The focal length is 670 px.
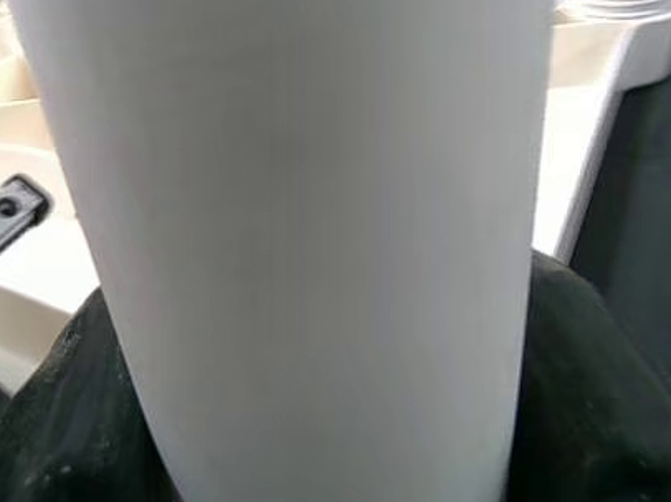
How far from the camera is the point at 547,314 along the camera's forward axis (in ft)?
0.22

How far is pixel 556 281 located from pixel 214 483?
39 millimetres

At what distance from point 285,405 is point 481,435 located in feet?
0.06

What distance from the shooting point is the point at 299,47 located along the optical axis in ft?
0.16

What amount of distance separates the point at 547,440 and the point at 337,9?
41 millimetres

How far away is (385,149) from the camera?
0.169 ft

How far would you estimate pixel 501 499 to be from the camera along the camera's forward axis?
6.7 cm

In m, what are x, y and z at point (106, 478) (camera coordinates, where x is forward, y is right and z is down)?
(0.055, -0.019, 0.019)

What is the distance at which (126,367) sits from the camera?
0.205 feet

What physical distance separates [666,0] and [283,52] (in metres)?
0.37

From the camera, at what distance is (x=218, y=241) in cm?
5.1

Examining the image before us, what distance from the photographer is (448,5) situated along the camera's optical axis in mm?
50

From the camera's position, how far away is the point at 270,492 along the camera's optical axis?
0.193 feet

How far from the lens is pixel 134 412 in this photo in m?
0.06

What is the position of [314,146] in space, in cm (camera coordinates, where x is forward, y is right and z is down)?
(5.1, -0.2, -0.8)

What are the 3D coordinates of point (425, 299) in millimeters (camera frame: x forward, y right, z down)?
(54, 7, 4)

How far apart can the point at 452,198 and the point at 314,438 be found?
2.2 centimetres
